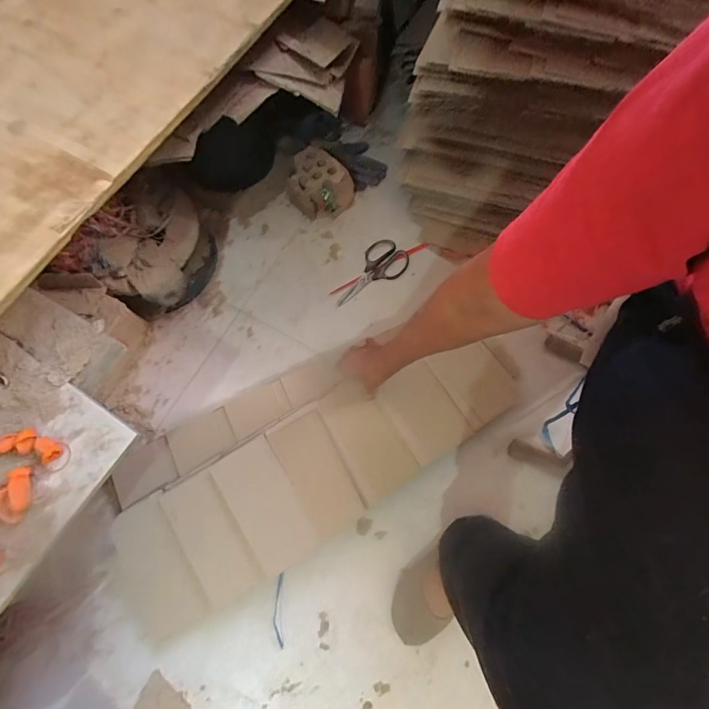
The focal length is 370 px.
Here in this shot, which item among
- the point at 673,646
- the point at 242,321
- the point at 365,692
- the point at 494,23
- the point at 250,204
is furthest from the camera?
the point at 250,204

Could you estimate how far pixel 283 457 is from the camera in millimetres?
618

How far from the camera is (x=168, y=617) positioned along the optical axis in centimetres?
59.5

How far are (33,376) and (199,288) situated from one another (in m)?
0.35

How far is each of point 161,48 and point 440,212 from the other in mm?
535

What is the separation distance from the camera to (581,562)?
0.30 metres

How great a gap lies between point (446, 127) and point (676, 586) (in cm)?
69.7

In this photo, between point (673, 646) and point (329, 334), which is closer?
point (673, 646)

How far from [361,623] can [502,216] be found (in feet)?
2.58

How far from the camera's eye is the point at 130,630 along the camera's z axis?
0.59 metres

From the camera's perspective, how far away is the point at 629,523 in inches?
11.89

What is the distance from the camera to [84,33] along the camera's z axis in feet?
1.71

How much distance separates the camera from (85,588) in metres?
0.61

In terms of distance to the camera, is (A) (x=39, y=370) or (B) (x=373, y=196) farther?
(B) (x=373, y=196)

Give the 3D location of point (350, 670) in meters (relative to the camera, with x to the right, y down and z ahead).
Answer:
(-0.007, 0.498, 0.584)

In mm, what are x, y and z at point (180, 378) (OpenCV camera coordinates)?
(-334, 46, 709)

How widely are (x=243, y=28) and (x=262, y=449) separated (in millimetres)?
660

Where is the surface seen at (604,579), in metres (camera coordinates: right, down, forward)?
(0.193, 0.174, 0.287)

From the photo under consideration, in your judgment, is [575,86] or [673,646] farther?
[575,86]

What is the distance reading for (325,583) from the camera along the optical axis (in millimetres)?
613

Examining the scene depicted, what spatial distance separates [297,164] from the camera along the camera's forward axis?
2.518ft

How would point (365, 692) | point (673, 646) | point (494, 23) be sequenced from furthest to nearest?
point (365, 692), point (494, 23), point (673, 646)

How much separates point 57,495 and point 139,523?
0.687ft
